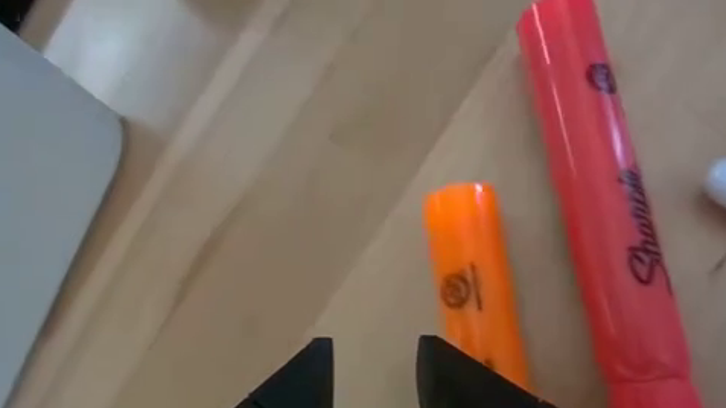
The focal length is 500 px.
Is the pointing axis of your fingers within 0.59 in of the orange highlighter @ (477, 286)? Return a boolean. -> false
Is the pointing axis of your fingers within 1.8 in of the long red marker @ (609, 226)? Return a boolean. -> false
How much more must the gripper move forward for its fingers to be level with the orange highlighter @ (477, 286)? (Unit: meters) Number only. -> 0.013
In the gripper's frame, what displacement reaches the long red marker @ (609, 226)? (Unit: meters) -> 0.053 right, 0.029 up, 0.007 forward
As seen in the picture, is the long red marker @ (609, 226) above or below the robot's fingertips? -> above
